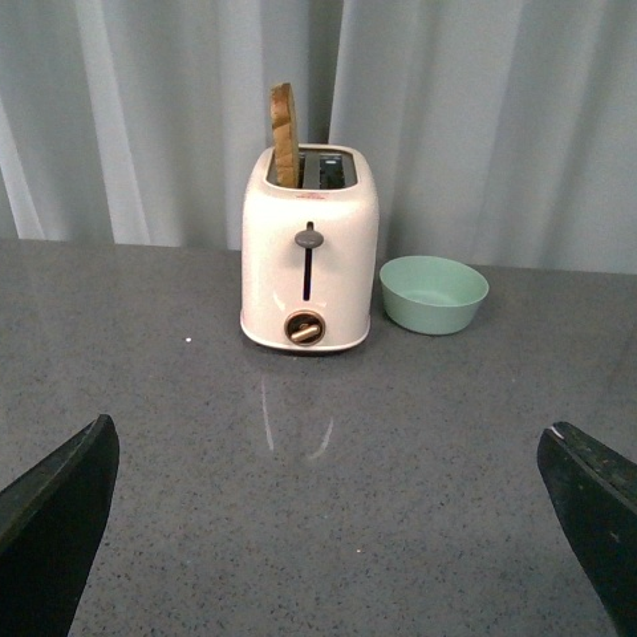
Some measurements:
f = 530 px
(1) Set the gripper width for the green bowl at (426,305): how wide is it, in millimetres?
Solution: 112mm.
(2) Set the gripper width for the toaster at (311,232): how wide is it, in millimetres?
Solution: 122mm.
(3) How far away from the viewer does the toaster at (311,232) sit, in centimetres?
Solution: 44.9cm.
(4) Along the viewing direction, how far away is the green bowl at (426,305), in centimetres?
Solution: 55.6cm.
